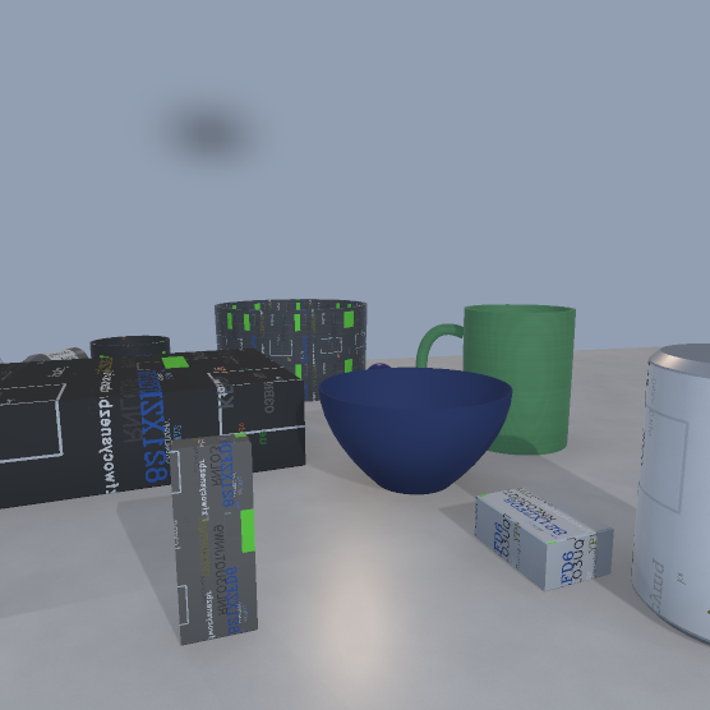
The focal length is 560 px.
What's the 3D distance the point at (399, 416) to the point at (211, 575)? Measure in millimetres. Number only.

136

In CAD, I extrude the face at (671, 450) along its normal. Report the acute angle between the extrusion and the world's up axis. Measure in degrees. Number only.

90

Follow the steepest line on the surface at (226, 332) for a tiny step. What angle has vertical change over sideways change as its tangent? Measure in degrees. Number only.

89

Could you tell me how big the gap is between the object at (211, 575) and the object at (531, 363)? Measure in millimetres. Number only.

253

